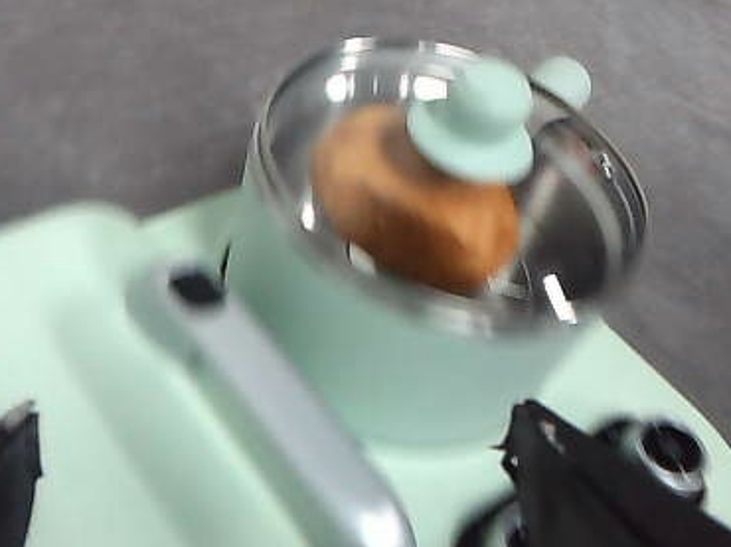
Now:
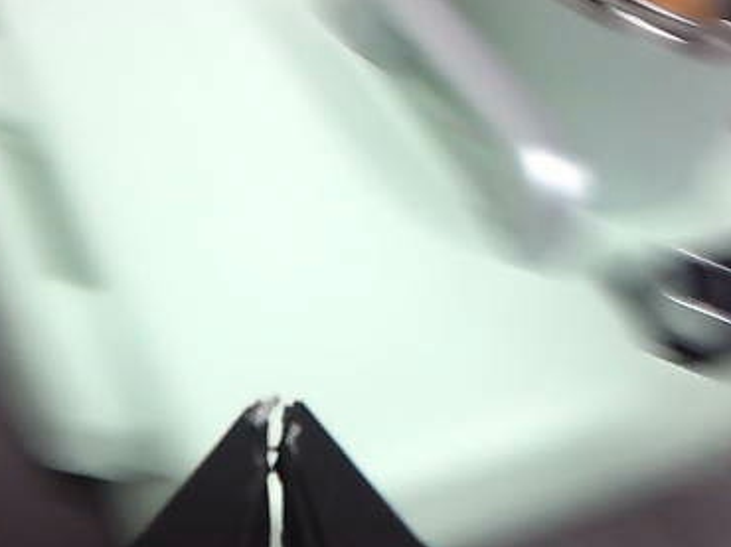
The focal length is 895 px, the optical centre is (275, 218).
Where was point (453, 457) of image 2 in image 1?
out of view
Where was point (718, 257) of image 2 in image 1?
hidden
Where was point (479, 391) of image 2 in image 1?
out of view
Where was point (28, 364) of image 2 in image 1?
out of view
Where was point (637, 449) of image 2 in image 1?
out of view
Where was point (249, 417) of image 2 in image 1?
on the gripper
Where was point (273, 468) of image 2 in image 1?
on the gripper
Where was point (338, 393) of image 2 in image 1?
out of view
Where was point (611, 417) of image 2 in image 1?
out of view
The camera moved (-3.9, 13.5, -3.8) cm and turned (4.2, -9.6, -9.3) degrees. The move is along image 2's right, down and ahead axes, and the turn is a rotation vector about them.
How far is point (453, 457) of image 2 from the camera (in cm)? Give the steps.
Same point in image 1: out of view, so can't triangulate
Depth ≈ 24.7 cm
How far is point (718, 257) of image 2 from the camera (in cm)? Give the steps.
Same point in image 1: hidden, so can't triangulate
Depth ≈ 35.1 cm
